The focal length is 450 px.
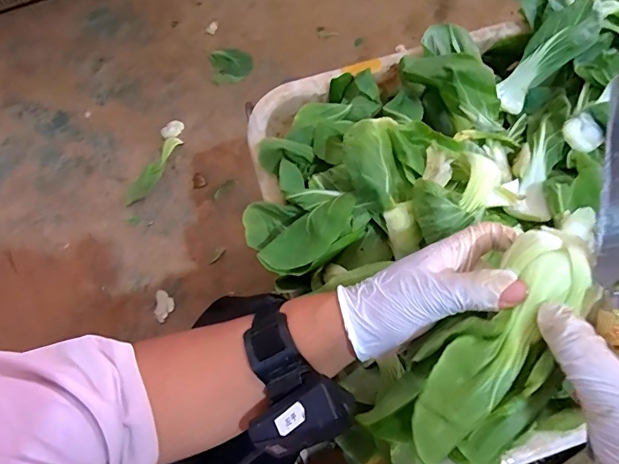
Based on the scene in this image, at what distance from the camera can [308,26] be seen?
106.9cm

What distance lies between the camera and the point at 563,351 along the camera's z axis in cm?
23.1

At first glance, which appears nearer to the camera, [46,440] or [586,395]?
[586,395]

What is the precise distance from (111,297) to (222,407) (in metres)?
0.591

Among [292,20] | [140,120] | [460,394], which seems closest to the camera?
[460,394]

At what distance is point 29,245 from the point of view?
849 millimetres

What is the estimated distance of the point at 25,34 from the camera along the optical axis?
106.6cm

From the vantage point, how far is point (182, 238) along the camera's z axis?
864mm

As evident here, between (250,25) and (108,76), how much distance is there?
38.2 centimetres

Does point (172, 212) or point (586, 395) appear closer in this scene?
point (586, 395)

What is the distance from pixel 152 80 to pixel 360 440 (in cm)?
91.3

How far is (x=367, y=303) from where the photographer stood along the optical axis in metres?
0.293

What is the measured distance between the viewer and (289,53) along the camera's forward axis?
3.466 ft

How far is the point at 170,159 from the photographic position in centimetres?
92.2

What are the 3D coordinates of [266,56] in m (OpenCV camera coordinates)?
(-0.102, -0.414, 1.044)

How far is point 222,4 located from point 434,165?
917 millimetres

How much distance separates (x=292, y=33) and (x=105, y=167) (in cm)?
53.8

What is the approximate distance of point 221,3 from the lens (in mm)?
1111

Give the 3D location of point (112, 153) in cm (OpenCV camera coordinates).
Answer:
(-42.5, -17.0, 93.8)

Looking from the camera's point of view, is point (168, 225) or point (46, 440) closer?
point (46, 440)

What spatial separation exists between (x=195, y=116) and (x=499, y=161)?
71.7 centimetres

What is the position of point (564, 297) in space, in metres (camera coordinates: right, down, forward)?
(0.138, 0.035, 0.253)

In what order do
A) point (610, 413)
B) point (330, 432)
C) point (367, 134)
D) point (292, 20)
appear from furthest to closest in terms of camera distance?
point (292, 20), point (367, 134), point (330, 432), point (610, 413)
